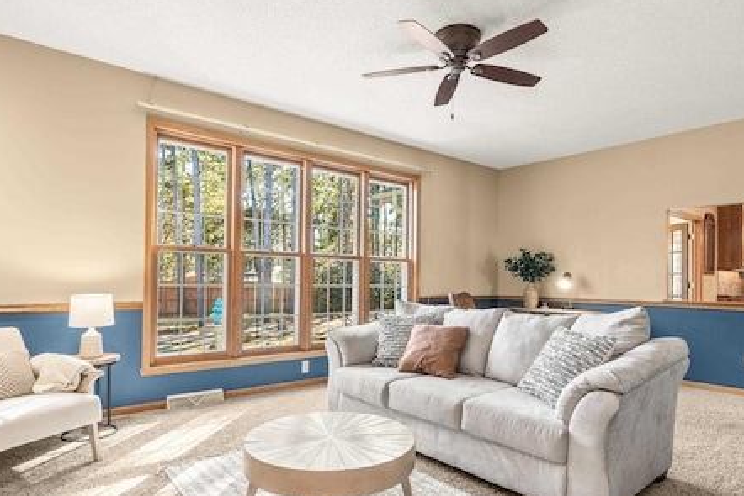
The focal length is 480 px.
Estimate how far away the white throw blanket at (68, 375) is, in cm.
292.2
